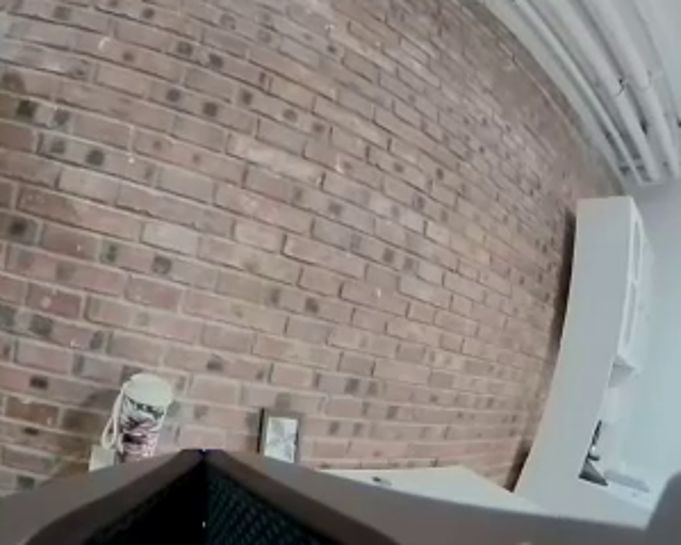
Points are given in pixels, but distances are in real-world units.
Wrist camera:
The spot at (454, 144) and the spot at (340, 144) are 448 millimeters apart.
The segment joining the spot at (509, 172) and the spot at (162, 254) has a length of 1230 millimeters.
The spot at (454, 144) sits 1097 millimeters from the camera.
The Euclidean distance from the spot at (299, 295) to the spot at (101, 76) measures 619 millimeters.
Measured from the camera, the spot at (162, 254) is 587 millimeters away.
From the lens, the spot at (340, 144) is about 833 millimeters away.
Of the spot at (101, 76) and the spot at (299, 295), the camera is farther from the spot at (299, 295).
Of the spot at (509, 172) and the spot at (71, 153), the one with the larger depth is the spot at (509, 172).
